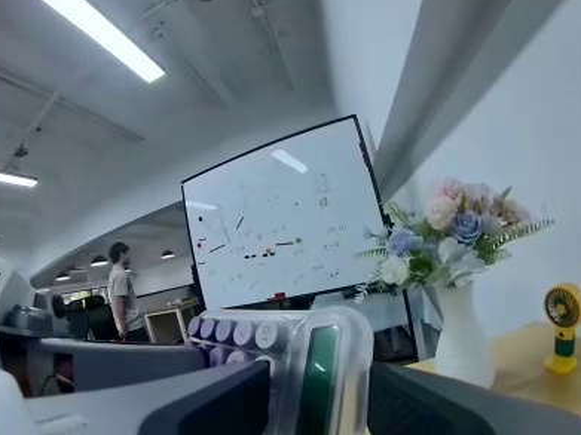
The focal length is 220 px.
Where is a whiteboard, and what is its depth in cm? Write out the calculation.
Position in the image: (280, 218)
Opposite edges: (264, 145), (302, 294)
Span in the image = √((302 - 264)² + (294 - 145)²) = 154 px
Physical span ≈ 84.7 cm
Depth = focal length × physical span / span in the image = 220 × 84.7 / 154 = 121.0 cm
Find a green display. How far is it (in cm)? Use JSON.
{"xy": [312, 422], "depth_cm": 8.1}
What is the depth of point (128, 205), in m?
2.717
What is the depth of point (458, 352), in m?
0.291
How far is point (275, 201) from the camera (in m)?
1.171
